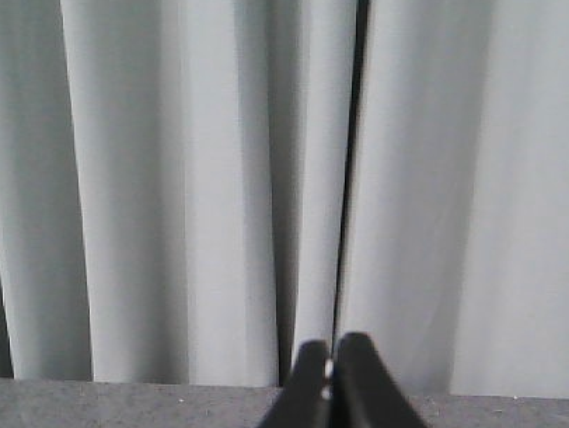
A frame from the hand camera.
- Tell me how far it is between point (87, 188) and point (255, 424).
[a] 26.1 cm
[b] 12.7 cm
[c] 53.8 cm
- [a] 26.1 cm
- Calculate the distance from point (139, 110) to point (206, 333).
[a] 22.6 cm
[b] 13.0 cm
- [a] 22.6 cm
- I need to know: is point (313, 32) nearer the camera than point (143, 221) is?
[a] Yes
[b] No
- [a] Yes
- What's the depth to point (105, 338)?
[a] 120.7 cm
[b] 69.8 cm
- [b] 69.8 cm
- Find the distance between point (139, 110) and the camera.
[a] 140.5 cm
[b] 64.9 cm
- [b] 64.9 cm
